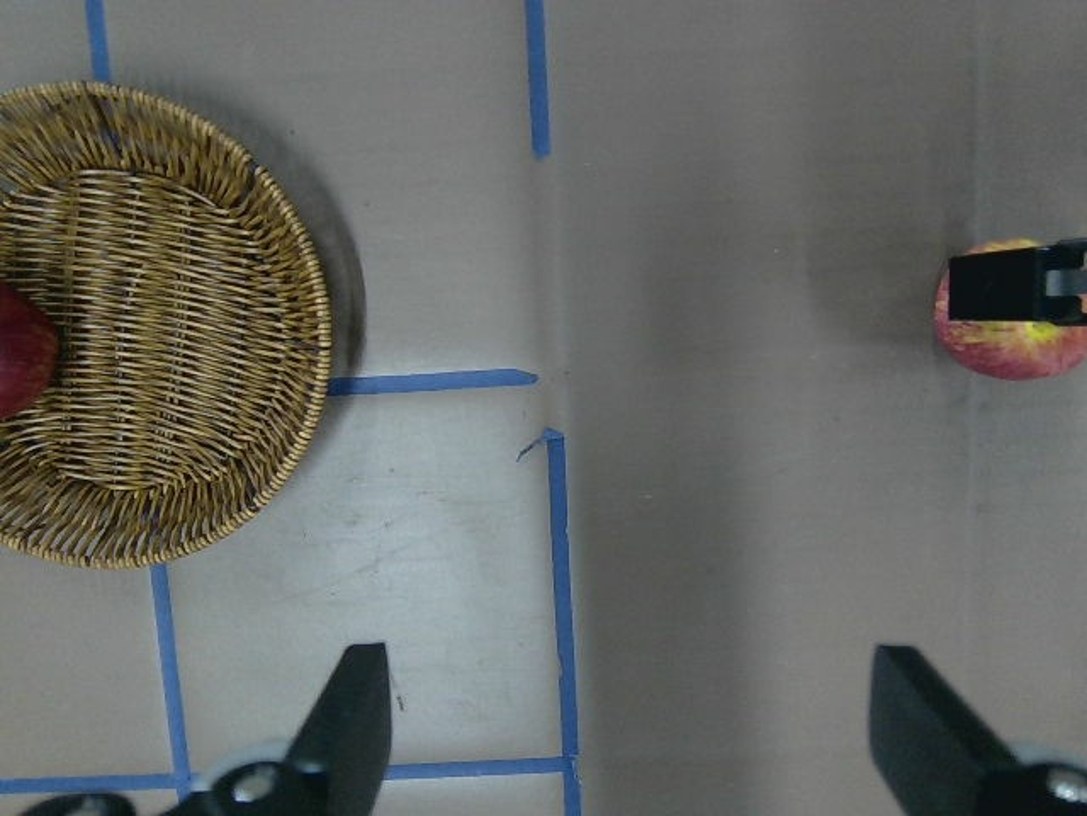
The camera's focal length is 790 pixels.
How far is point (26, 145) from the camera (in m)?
0.411
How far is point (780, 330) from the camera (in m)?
0.444
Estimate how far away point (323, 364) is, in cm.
40.7
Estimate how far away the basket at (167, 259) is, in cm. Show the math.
Real size ≈ 23.6 cm
Edges: (165, 101), (165, 560)
Size in pixels = 560 - 101 = 459 px
Distance = focal length × real size / size in pixels = 790 × 23.6 / 459 = 40.6 cm
